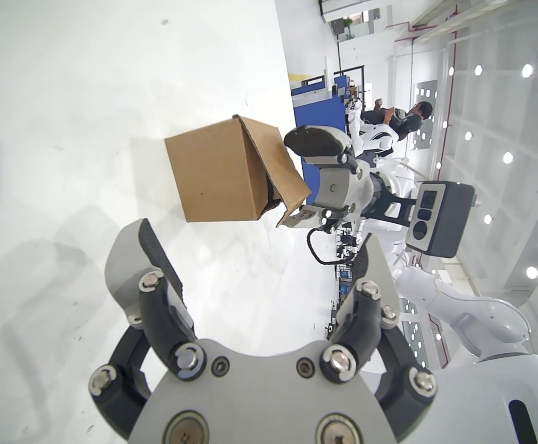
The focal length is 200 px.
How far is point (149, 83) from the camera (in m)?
0.163
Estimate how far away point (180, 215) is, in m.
0.197
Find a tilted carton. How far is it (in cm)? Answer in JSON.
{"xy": [214, 176], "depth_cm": 17.4}
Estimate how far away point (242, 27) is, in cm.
30.1
